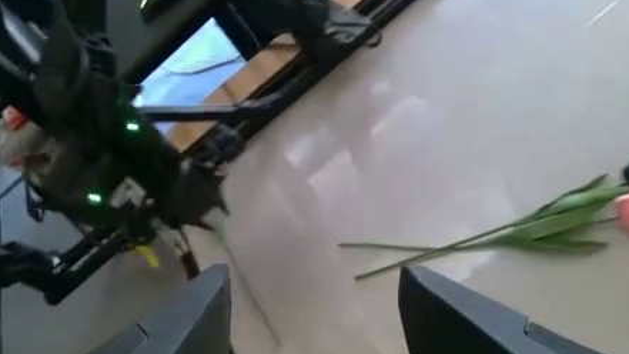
Depth to the point at (556, 123), please. Write numbers in words.
Twenty-two inches.

For this photo, is the point at (109, 76) or the point at (17, 104) closer to the camera?
The point at (109, 76).

I want the one farther from the camera, the point at (291, 17) or the point at (462, 214).
The point at (291, 17).

What's the depth of the point at (422, 69) in this frame? Write numbers in words.
Twenty-seven inches.

Measure the point at (291, 17) to the point at (422, 69), straight line. Write numbers in words.
Eight inches.

How far apart are the point at (17, 104) and the point at (556, 123) in real space, point to point? Write numbers in words.
Twenty-six inches.

The point at (556, 117) — depth? Write numbers in words.
Twenty-two inches.

